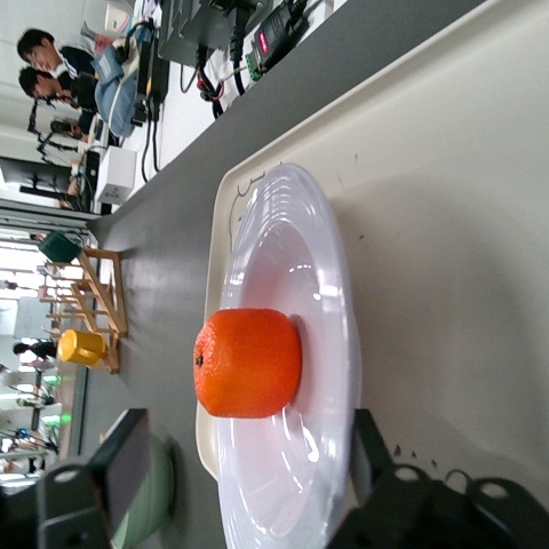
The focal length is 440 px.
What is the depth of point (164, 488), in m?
0.49
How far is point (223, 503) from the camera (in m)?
0.28
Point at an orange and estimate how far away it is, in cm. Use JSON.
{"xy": [247, 360], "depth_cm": 23.4}
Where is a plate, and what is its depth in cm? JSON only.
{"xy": [299, 480], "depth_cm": 23.0}
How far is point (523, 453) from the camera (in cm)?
15.3
